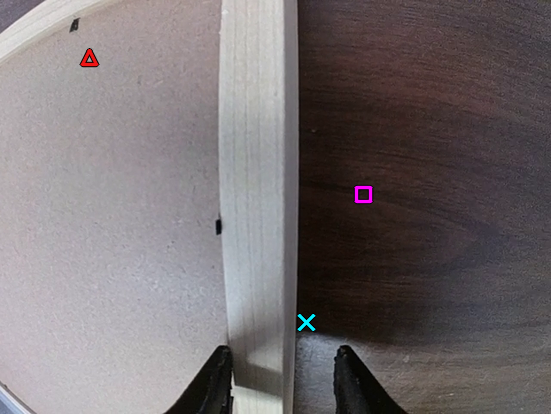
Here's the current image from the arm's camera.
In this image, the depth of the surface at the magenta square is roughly 94 mm.
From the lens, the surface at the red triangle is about 97 mm away.
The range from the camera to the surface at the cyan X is 106 mm.
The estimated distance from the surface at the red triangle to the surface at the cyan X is 144 mm.
